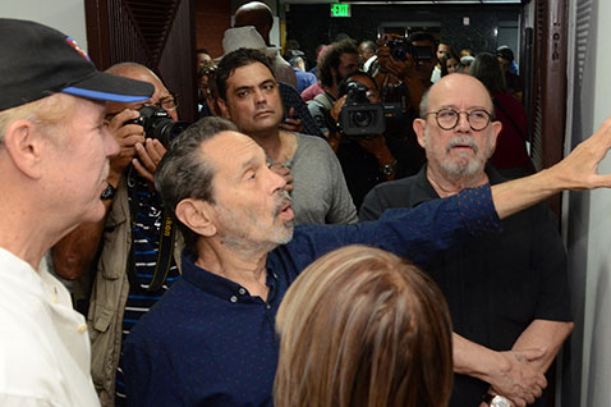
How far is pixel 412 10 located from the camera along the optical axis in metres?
15.1

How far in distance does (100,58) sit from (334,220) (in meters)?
1.20

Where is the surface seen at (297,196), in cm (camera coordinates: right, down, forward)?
(-3, -2, 252)

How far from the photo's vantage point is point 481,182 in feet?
6.87

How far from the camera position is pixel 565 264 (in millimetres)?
2026

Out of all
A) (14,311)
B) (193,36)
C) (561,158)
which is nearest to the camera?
(14,311)

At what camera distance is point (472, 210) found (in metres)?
1.64

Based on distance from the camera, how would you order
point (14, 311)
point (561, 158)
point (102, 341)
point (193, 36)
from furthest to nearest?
point (193, 36) > point (561, 158) > point (102, 341) > point (14, 311)

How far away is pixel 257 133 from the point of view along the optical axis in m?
2.61

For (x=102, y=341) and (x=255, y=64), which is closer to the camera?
(x=102, y=341)

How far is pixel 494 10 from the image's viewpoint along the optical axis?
15049 millimetres

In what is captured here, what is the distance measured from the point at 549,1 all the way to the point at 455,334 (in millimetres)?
1229

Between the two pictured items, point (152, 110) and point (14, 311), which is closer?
point (14, 311)

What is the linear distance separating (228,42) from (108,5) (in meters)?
1.00

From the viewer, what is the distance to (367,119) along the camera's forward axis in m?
3.09

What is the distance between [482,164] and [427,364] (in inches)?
48.0

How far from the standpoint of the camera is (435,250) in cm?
172

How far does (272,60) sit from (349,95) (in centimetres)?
72

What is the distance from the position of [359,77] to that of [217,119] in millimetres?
1687

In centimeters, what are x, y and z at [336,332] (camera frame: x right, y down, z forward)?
(4, 16, 92)

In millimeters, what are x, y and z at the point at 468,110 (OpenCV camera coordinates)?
(457, -260, 2082)

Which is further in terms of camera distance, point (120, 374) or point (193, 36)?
point (193, 36)

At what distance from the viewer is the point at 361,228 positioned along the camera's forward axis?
6.01 feet
